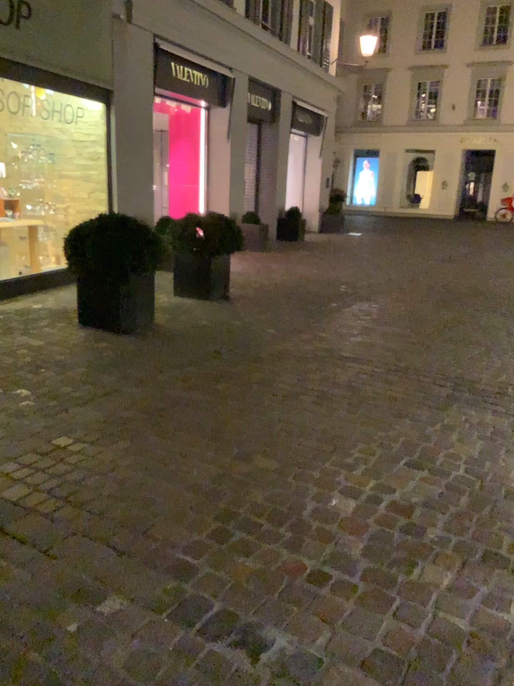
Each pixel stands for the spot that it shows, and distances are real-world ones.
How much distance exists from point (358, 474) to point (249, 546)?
2.56 feet

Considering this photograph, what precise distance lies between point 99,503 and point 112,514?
4.4 inches

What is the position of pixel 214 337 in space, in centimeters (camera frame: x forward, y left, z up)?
(497, 36, -2)

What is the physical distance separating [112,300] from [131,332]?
0.32 meters

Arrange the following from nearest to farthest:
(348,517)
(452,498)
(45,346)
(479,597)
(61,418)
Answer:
1. (479,597)
2. (348,517)
3. (452,498)
4. (61,418)
5. (45,346)

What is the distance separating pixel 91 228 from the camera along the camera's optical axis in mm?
4938

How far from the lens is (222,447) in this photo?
9.76ft

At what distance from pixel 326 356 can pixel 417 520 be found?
7.24 ft

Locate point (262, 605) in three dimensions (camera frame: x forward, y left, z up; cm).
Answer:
(188, -2, -89)

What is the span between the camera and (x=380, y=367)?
4285 millimetres

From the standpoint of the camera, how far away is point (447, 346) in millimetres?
4852

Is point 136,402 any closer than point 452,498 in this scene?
No

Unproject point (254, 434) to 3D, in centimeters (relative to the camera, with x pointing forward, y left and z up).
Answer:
(314, 1, -54)

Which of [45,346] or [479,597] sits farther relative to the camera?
[45,346]

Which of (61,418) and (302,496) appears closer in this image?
(302,496)

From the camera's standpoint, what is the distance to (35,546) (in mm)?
2150

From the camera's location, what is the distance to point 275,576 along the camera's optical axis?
202cm

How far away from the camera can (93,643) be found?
5.64ft

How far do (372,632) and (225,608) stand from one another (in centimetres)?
47

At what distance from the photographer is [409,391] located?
3836 millimetres

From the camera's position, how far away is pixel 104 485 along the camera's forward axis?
259 centimetres

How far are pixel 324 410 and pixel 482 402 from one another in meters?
1.06

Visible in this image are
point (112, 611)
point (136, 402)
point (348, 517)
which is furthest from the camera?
point (136, 402)
